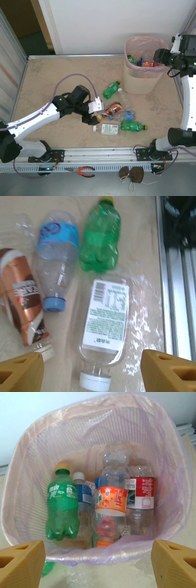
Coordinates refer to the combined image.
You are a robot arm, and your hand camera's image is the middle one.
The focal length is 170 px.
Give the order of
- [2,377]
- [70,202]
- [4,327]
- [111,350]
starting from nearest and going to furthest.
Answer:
1. [2,377]
2. [111,350]
3. [4,327]
4. [70,202]

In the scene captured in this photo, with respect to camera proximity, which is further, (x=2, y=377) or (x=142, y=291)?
(x=142, y=291)

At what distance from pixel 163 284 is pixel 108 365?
16.6cm

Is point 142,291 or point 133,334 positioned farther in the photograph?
point 142,291

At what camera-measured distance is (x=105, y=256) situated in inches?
9.87

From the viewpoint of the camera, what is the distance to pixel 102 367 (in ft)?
0.822

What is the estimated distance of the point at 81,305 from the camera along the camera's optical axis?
0.913 feet

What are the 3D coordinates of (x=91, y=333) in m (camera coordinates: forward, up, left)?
(0.225, -0.052, 0.008)

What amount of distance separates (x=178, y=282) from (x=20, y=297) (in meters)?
0.260

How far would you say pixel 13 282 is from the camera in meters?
0.220

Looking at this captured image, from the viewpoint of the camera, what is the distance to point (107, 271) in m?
0.301

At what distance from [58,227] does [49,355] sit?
0.615 ft

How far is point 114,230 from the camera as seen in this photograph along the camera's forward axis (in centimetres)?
27.1

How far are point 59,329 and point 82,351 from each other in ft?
0.160

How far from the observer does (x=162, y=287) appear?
0.302m

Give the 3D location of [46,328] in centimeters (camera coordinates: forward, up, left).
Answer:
(26.1, -5.4, 8.0)

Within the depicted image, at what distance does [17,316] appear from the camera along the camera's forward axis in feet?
0.714
